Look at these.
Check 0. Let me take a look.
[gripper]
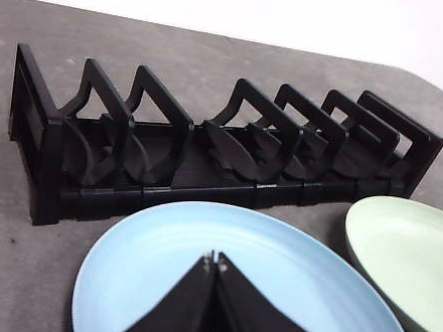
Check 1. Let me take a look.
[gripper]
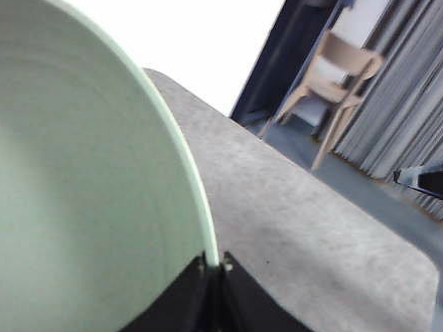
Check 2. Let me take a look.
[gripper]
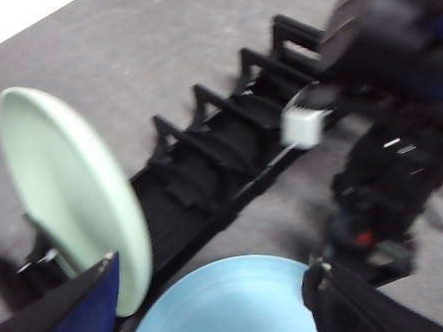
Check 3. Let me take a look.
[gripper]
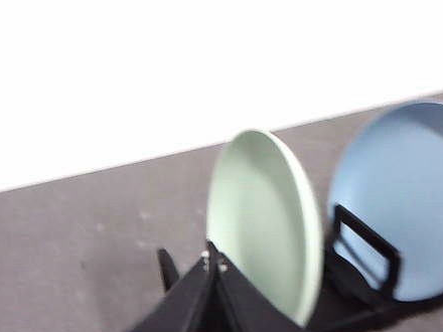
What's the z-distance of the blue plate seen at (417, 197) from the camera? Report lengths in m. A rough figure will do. 0.49 m.
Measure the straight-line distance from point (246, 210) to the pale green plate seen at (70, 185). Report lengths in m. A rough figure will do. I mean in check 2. 0.17 m.
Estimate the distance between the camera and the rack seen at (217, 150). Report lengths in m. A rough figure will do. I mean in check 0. 0.44 m.
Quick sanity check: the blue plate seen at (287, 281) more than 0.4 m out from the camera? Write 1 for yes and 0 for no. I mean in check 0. 0
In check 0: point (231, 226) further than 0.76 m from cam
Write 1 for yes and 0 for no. 0
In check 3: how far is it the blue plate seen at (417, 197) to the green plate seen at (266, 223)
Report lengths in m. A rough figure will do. 0.18 m.
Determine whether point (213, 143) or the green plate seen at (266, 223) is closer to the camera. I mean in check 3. The green plate seen at (266, 223).
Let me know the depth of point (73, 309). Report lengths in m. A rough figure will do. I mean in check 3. 0.50 m.
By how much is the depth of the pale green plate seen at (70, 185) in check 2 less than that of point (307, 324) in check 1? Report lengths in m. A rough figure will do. 0.20 m.
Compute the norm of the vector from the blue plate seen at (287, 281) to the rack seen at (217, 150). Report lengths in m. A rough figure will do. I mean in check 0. 0.16 m.
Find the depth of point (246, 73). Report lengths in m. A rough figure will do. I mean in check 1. 1.70 m.
